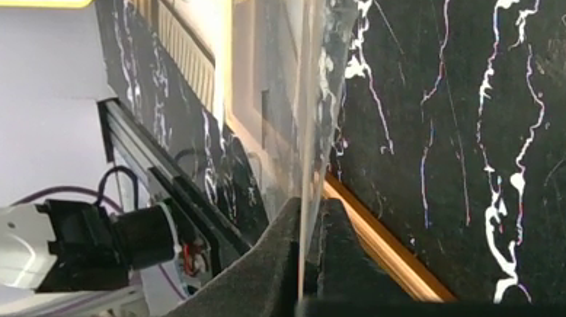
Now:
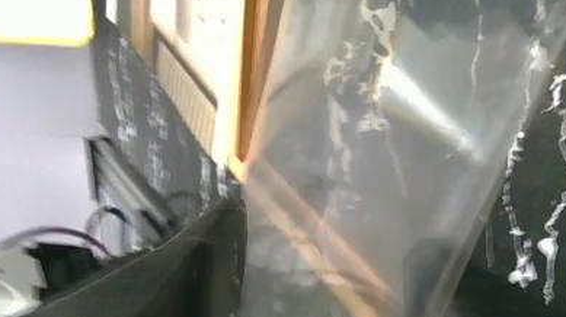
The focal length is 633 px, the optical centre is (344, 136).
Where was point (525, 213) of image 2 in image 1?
[496, 149]
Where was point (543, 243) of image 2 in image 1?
[514, 178]
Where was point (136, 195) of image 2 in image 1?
[145, 154]
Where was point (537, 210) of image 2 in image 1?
[507, 146]
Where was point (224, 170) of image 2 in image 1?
[223, 125]
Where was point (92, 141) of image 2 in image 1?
[103, 103]
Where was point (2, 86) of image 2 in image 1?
[12, 50]
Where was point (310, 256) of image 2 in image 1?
hidden
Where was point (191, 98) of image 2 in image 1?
[190, 55]
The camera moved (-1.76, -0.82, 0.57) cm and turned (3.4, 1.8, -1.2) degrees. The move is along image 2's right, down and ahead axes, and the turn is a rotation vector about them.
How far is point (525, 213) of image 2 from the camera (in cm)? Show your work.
In image 1: (496, 149)
Lens distortion: small
With the camera's turn undone = (496, 149) rotated by (-3.4, -1.8, 1.2) degrees = (475, 189)
Shift in x = 475 − 525 = -50 px
Pixels from centre = 475 − 344 = 131 px
Depth = (focal length × move right − pixels from centre × move ahead) ÷ shift = (633 × (-1.76) − 131 × 0.57) ÷ (-50) = (-1114.08 − 74.67) ÷ (-50) = -1188.75 ÷ (-50) = 23.8 cm
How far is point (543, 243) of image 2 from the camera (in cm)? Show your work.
In image 1: (514, 178)
Lens distortion: small
With the camera's turn undone = (514, 178) rotated by (-3.4, -1.8, 1.2) degrees = (492, 219)
Shift in x = 492 − 543 = -51 px
Pixels from centre = 492 − 344 = 148 px
Depth = (focal length × move right − pixels from centre × move ahead) ÷ shift = (633 × (-1.76) − 148 × 0.57) ÷ (-51) = (-1114.08 − 84.36) ÷ (-51) = -1198.44 ÷ (-51) = 23.5 cm
